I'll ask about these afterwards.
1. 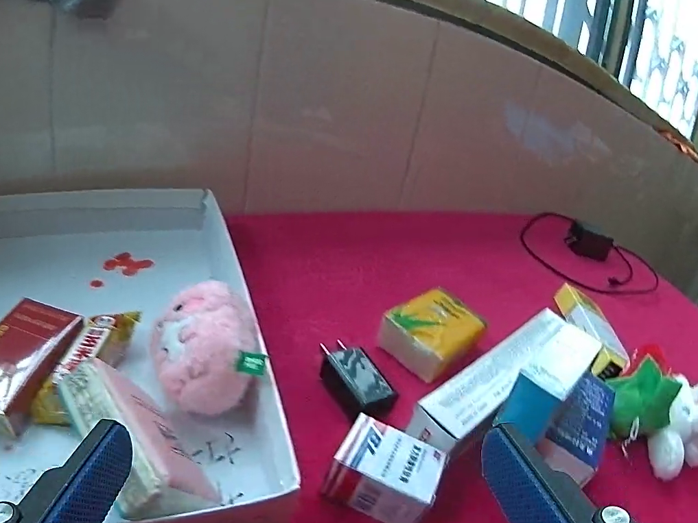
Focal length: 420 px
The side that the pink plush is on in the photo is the left.
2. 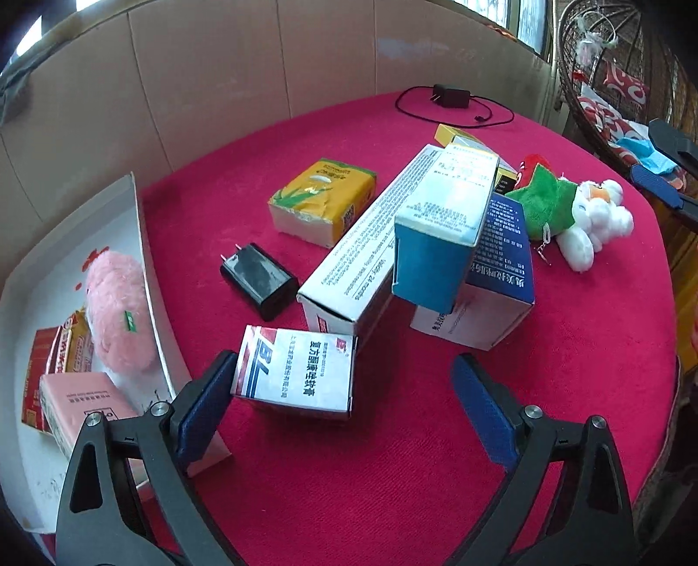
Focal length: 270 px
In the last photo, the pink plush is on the left.
